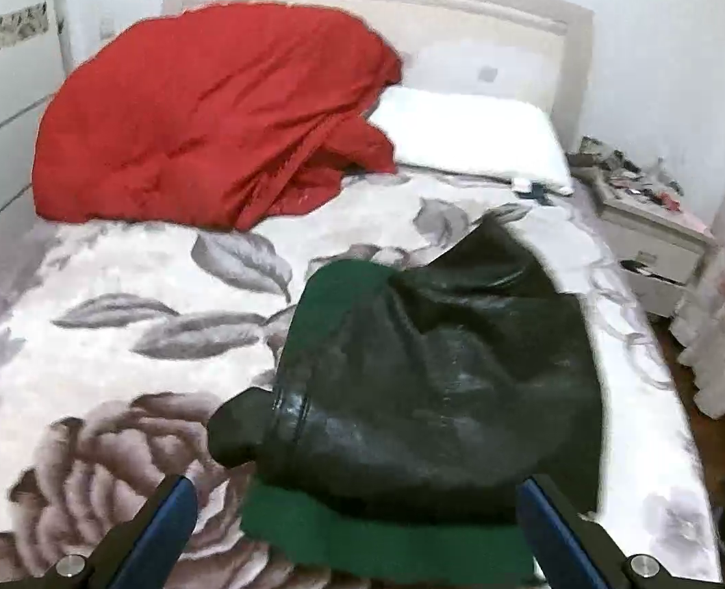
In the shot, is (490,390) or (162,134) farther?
(162,134)

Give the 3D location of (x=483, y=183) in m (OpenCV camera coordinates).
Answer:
(0.310, -0.293, 1.041)

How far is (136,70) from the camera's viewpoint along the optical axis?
808mm

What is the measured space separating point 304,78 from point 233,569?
3.144ft

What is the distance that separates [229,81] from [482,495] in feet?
3.035

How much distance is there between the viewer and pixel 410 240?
2.695ft

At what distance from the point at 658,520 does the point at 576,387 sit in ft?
1.010

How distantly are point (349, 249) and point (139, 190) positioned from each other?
0.459 metres

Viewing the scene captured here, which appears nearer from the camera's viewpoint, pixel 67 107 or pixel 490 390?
pixel 490 390

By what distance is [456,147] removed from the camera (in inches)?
41.77

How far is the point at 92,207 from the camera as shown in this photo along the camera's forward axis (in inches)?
30.69

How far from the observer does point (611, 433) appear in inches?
20.12

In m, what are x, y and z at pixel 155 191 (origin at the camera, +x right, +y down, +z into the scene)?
(-0.421, -0.225, 0.784)

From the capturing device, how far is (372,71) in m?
1.044

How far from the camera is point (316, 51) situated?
930mm

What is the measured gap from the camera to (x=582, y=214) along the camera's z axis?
1008 mm

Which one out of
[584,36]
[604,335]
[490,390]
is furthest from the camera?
[584,36]

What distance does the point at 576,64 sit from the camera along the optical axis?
109.0 cm

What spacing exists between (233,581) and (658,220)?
1456 mm

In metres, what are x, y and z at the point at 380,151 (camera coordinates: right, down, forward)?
(0.044, -0.341, 0.963)

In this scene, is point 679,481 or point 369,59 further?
point 369,59

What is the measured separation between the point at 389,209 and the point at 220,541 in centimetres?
71.7

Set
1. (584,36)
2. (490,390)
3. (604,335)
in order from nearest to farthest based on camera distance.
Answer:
(490,390), (604,335), (584,36)
